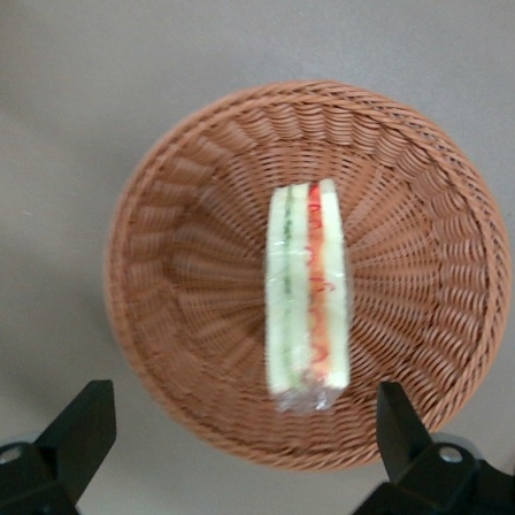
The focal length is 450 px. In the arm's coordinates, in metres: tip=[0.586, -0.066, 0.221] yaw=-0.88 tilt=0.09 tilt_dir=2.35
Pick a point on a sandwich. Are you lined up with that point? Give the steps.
Sandwich: at (305, 291)
Where the gripper would land: (279, 296)
Gap right in the image ~ 0.016 m
Gap up in the image ~ 0.002 m
Image right, in the arm's axes = (cos(yaw), sin(yaw)) = (cos(-0.88), sin(-0.88)) = (0.637, -0.771)
Image up, in the arm's axes = (-sin(yaw), cos(yaw)) = (0.771, 0.637)
Move = gap right * image right + gap up * image up = 0.016 * (0.637, -0.771) + 0.002 * (0.771, 0.637) = (0.012, -0.011) m
Goal = tip + move = (0.586, -0.066) + (0.012, -0.011) = (0.598, -0.077) m
Length of the move = sqrt(0.012**2 + (-0.011)**2) = 0.016 m
Lined up (within 0.02 m)? 0.016 < 0.02, so yes
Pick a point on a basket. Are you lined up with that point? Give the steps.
Basket: at (143, 262)
Where the gripper would land: (279, 296)
Gap right in the image ~ -0.114 m
Gap up in the image ~ 0.006 m
Image right, in the arm's axes = (cos(yaw), sin(yaw)) = (cos(-0.88), sin(-0.88)) = (0.637, -0.771)
Image up, in the arm's axes = (-sin(yaw), cos(yaw)) = (0.771, 0.637)
Move = gap right * image right + gap up * image up = -0.114 * (0.637, -0.771) + 0.006 * (0.771, 0.637) = (-0.068, 0.092) m
Goal = tip + move = (0.586, -0.066) + (-0.068, 0.092) = (0.518, 0.026) m
Length of the move = sqrt((-0.068)**2 + 0.092**2) = 0.114 m
Lined up (within 0.02 m)? 0.114 >= 0.02, so no
